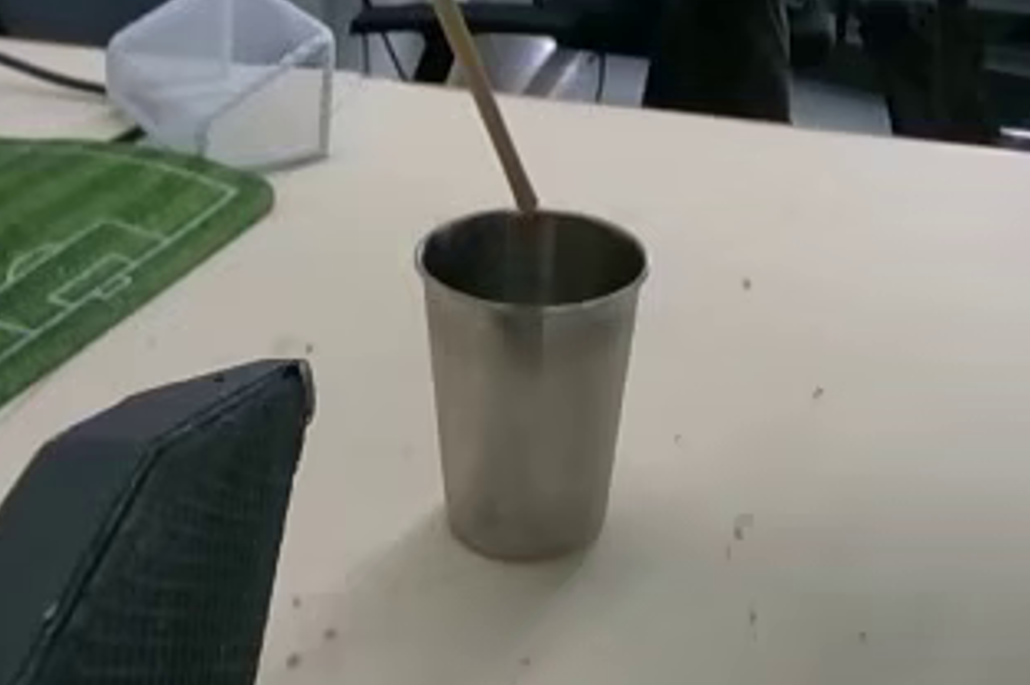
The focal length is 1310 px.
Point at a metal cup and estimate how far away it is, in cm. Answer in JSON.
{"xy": [488, 347], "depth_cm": 32.5}
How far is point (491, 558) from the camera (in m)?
0.361
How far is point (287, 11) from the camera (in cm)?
63.0
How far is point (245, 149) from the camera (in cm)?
59.6
